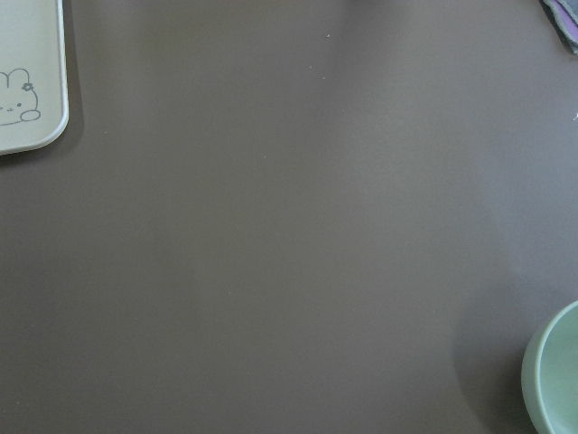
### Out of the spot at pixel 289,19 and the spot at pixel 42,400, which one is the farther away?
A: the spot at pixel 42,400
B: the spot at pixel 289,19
B

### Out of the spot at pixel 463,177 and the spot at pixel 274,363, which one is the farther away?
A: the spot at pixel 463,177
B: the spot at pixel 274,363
A

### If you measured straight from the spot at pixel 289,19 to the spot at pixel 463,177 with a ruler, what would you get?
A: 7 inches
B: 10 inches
B

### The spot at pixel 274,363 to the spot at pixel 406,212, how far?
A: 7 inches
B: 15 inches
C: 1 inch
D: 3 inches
A

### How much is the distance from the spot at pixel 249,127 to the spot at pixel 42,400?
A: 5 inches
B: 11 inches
B

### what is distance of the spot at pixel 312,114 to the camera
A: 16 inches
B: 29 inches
A

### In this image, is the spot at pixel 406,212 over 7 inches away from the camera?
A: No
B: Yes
B

